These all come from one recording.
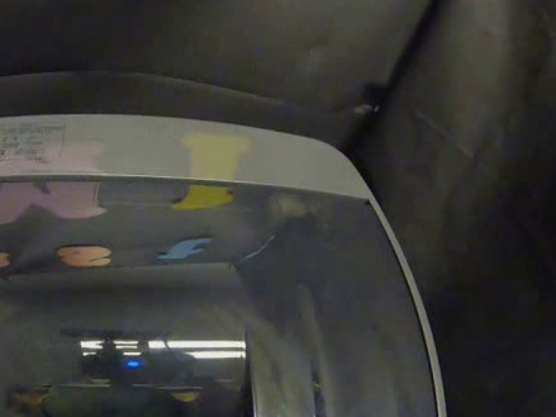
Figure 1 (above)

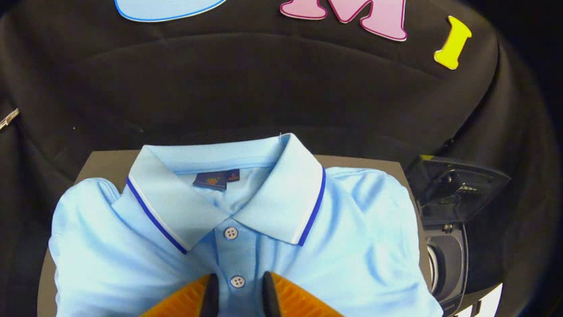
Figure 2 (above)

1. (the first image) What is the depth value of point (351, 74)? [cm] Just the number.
77.0
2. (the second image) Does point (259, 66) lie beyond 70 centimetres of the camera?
no
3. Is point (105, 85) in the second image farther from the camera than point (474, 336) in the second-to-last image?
no
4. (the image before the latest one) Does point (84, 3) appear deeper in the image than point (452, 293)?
no
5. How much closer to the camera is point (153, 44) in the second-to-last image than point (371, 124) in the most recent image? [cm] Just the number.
17.2
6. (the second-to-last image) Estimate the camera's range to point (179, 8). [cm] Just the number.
56.8
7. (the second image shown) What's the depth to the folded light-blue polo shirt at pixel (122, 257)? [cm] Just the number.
11.3
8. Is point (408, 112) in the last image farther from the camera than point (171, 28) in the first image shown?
yes
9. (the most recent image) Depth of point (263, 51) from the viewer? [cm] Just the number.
52.4
